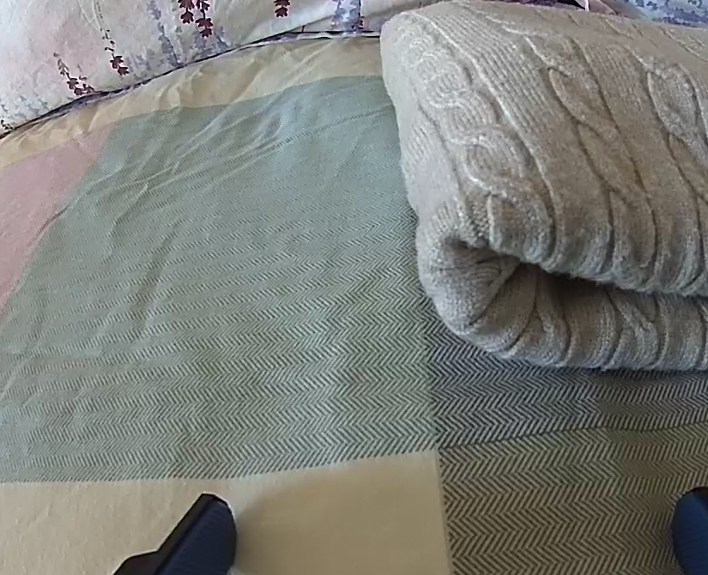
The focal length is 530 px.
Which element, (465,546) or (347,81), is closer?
(465,546)

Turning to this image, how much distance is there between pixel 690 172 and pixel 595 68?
0.036 m

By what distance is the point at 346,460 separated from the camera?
11.8cm

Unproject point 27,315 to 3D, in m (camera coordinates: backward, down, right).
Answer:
(-0.180, 0.006, -0.130)

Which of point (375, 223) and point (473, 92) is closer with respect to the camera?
point (473, 92)

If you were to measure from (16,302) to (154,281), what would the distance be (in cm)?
7.2

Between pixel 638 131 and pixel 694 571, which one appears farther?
pixel 638 131

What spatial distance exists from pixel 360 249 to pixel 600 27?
0.347 ft

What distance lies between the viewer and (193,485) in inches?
4.72

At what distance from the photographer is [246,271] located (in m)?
0.171

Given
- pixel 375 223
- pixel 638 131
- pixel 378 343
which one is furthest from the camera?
pixel 375 223

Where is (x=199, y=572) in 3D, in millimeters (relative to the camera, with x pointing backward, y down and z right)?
(-91, 55, -33)

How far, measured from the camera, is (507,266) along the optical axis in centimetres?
10.7

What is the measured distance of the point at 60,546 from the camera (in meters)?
0.111

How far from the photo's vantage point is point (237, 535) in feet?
0.357

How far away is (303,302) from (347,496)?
0.062m

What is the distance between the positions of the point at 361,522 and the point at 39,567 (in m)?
0.090

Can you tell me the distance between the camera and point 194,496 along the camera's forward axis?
0.118 m

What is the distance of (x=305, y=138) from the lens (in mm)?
228

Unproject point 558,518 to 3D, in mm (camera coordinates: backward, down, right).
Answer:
(-99, 50, 43)

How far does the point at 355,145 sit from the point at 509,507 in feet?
0.526

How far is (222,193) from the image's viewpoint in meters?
0.208

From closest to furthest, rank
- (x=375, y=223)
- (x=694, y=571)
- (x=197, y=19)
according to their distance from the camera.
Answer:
(x=694, y=571) < (x=375, y=223) < (x=197, y=19)
